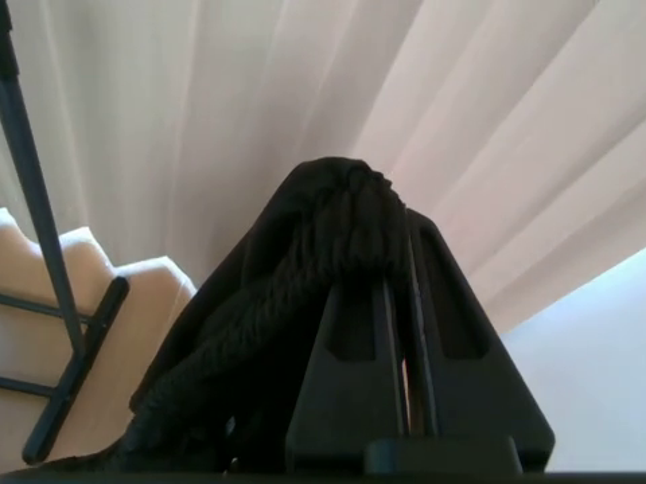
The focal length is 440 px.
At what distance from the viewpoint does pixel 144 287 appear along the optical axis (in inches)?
43.60

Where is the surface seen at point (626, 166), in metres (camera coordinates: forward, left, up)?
(0.677, -0.498, 0.125)

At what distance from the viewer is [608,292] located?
0.875 metres

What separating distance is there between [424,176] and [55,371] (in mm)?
852

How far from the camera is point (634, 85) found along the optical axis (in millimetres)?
568

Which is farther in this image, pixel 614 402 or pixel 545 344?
pixel 545 344

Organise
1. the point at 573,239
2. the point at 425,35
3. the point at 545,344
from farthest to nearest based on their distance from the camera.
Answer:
the point at 545,344
the point at 573,239
the point at 425,35

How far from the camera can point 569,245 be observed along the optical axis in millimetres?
858

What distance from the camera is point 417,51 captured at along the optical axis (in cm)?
57.2

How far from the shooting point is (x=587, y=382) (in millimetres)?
868

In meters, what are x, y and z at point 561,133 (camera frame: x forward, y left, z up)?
(0.647, -0.370, 0.168)

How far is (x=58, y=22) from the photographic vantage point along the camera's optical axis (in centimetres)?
67.6

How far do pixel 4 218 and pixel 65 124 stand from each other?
404mm

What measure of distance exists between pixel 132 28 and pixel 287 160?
0.299m

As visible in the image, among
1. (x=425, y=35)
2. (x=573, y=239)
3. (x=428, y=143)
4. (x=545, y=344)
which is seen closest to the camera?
(x=425, y=35)

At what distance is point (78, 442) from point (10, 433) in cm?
12.0

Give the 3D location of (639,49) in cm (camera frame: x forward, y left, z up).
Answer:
(53.0, -41.0, 25.1)

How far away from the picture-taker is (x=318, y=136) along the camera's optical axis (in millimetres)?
735

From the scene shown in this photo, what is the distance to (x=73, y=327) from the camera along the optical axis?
32.24 inches

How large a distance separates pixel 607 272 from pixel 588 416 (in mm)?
305

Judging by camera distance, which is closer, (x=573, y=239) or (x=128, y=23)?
(x=128, y=23)

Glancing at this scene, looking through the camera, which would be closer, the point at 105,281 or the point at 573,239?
the point at 573,239

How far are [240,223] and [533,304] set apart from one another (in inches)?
27.91
